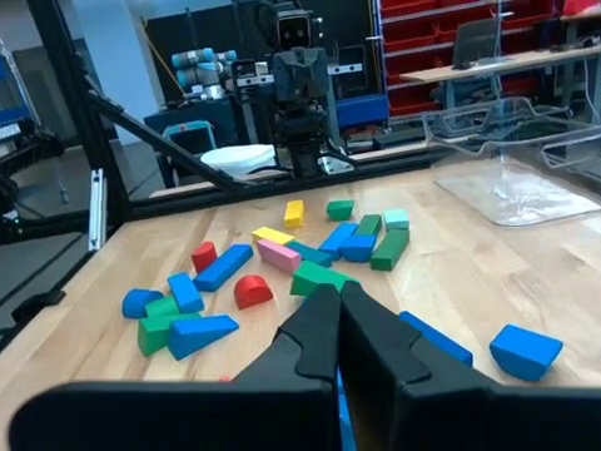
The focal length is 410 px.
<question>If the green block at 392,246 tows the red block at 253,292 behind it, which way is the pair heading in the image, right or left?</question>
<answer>Right</answer>
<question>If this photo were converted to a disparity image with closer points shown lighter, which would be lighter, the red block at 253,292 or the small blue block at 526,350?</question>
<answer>The small blue block</answer>
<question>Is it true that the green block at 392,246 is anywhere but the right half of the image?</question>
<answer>No</answer>
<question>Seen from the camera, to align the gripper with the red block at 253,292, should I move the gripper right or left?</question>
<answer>Left</answer>
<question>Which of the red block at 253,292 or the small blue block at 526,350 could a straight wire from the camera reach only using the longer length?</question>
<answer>The red block</answer>
